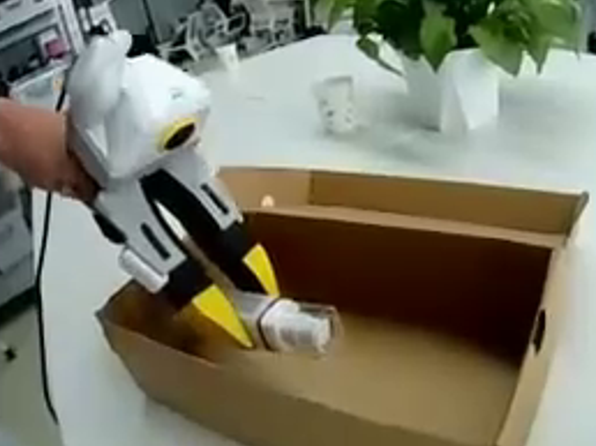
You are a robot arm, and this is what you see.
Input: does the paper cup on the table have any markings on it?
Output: yes, it's white with a faint printed pattern.
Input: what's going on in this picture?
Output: a hand is holding a white gripper with yellow tips that grips a small clear and white object over an open cardboard container on a white table.
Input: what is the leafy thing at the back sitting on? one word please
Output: table
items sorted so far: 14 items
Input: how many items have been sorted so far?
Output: 14 items
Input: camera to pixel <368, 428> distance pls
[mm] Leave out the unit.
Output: 210
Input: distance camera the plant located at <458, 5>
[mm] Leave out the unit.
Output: 568
